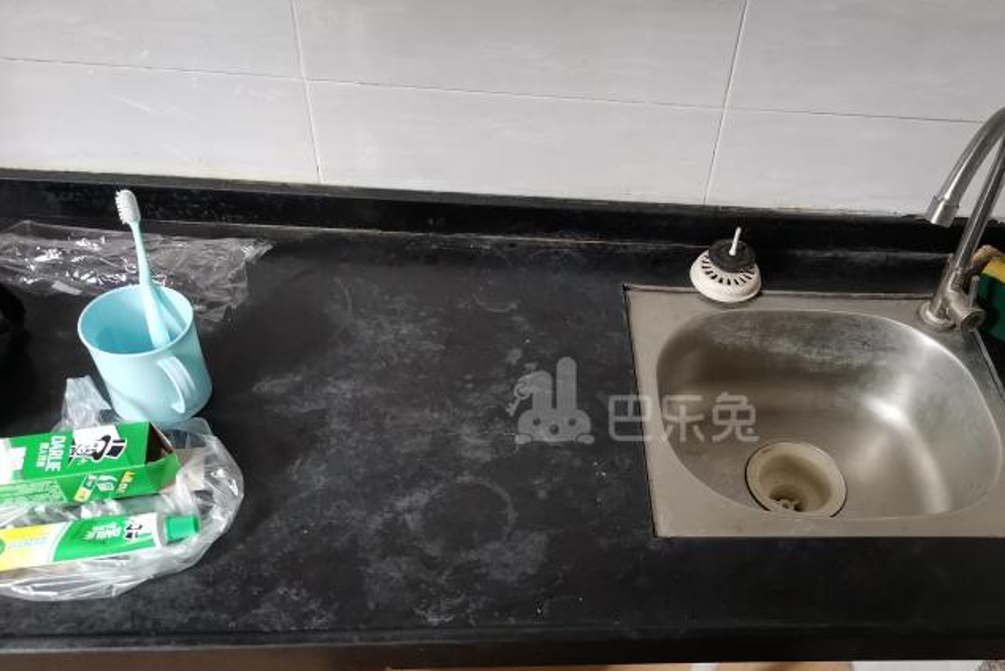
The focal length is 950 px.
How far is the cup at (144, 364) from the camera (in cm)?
78.4
